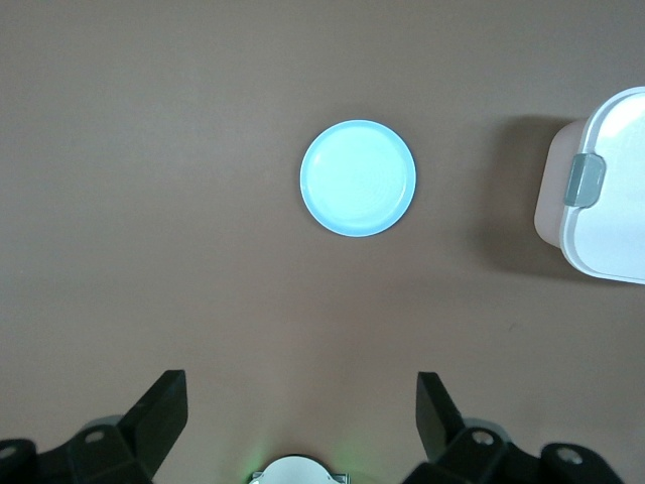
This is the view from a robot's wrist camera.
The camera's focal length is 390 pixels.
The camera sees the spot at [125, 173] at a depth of 0.663 m.
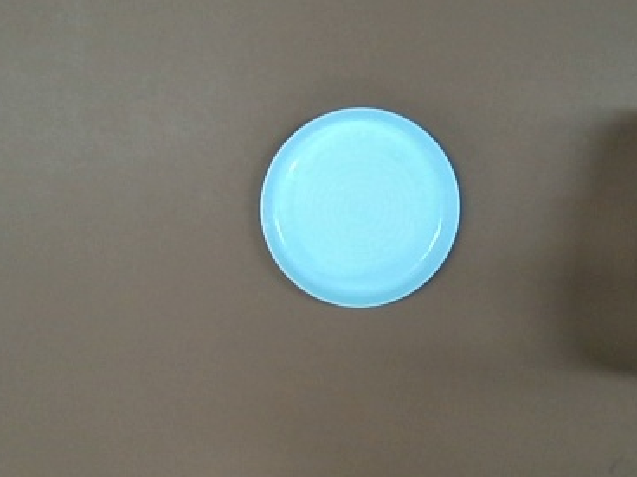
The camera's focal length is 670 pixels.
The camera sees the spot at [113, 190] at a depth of 0.650 m.
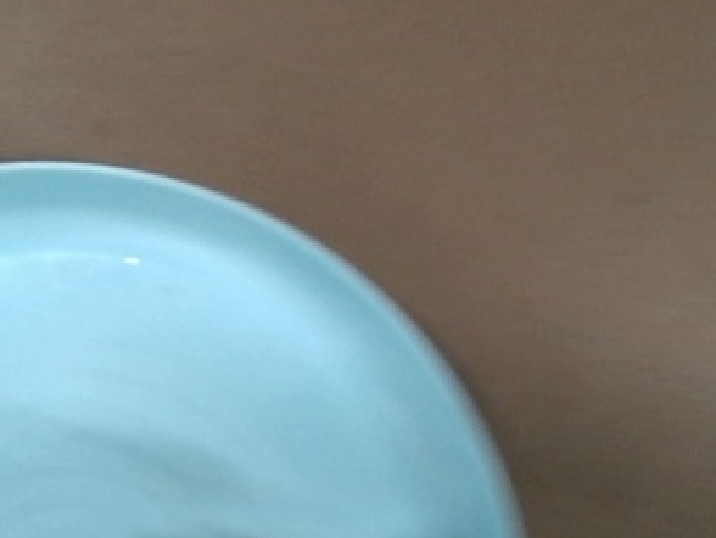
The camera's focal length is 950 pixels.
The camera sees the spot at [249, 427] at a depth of 0.189 m.
